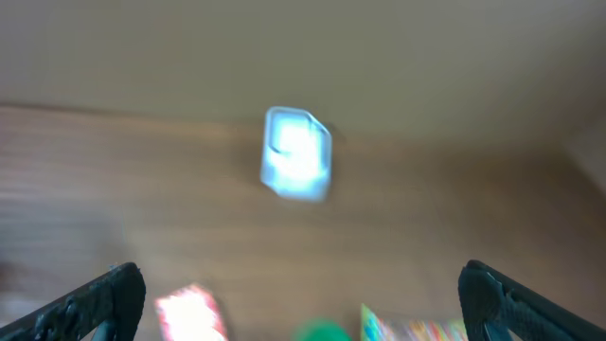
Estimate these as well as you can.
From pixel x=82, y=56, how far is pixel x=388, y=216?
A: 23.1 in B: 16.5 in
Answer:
A: 23.1 in
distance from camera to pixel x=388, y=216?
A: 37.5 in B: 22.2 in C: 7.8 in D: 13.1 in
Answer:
B: 22.2 in
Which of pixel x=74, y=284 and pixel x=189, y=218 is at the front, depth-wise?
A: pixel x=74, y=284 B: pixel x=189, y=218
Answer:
A: pixel x=74, y=284
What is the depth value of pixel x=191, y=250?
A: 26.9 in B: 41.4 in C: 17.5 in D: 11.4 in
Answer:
C: 17.5 in
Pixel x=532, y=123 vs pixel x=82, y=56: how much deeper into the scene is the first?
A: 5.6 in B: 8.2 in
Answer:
B: 8.2 in
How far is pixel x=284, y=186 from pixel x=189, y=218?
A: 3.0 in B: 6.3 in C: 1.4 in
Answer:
B: 6.3 in
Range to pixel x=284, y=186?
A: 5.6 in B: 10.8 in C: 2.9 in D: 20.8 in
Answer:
D: 20.8 in
